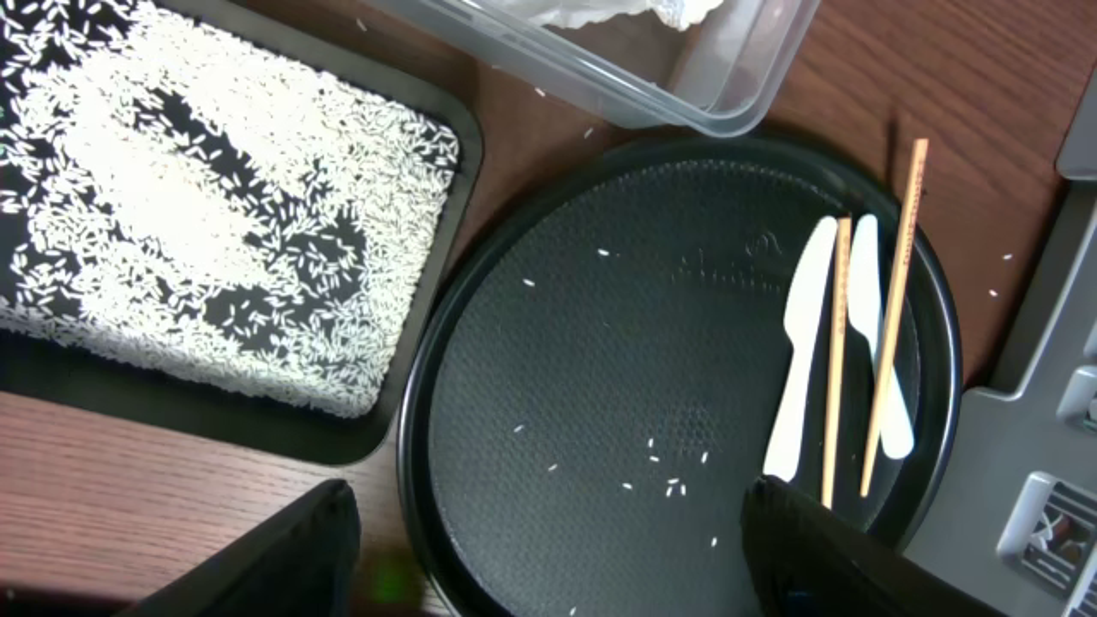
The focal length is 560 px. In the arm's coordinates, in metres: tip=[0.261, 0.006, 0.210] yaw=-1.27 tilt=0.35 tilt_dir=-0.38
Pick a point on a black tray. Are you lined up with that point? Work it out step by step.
Black tray: pixel (55, 374)
Where the gripper would land: (466, 300)
Offset right in the image ≈ -0.190 m
Offset up in the image ≈ -0.030 m
Image right, in the arm's axes = (cos(yaw), sin(yaw)) = (cos(-1.27), sin(-1.27)) = (0.296, -0.955)
Image up, in the arm's axes = (-sin(yaw), cos(yaw)) = (0.955, 0.296)
Move = offset right * image right + offset up * image up = -0.190 * (0.296, -0.955) + (-0.030) * (0.955, 0.296) = (-0.085, 0.173) m
Target = tip + move = (0.261, 0.006) + (-0.085, 0.173) = (0.176, 0.179) m
Distance to move = sqrt((-0.085)^2 + 0.173^2) = 0.193 m
Lined up (within 0.02 m)? 0.193 >= 0.02, so no
